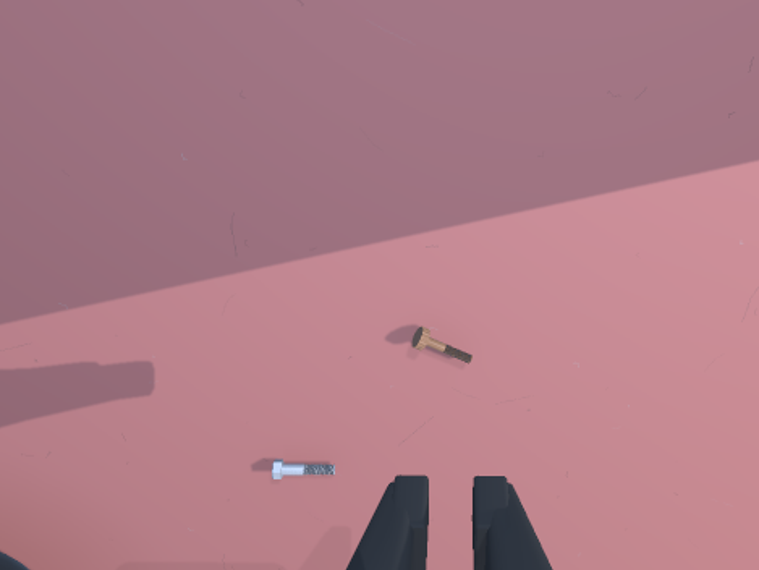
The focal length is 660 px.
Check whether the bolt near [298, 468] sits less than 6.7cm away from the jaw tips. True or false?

False

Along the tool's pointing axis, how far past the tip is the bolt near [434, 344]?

About 6.5cm, forward only.

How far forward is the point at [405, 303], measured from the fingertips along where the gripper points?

The point at [405, 303] is 6.7cm ahead.

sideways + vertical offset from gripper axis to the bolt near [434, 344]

Translate 0.6cm to the left and 0.0cm up.

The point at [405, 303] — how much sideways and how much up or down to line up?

1.5cm to the left and 1.4cm up to line up with the point at [405, 303].

